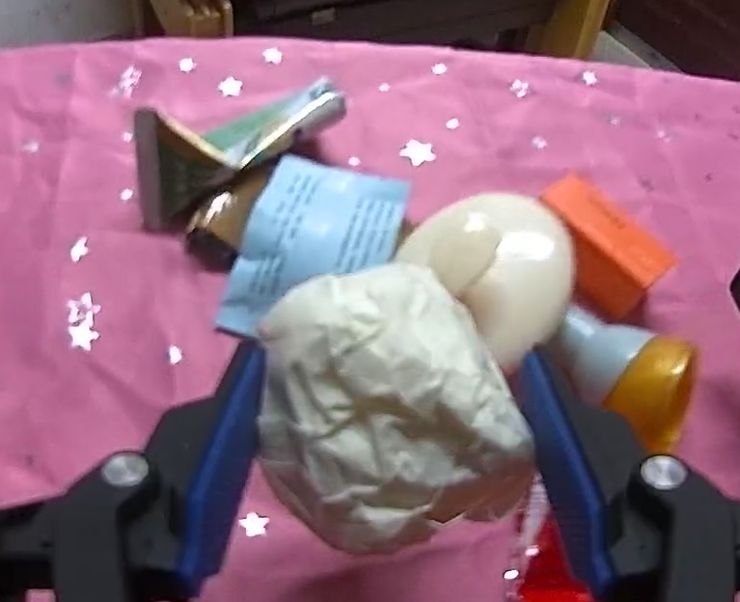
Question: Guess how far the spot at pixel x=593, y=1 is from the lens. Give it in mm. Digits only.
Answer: 1267

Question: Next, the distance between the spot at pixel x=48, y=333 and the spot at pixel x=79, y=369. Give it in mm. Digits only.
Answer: 19

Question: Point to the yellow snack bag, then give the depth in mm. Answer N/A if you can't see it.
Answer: N/A

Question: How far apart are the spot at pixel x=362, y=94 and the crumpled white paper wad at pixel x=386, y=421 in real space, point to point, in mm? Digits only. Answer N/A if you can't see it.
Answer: 217

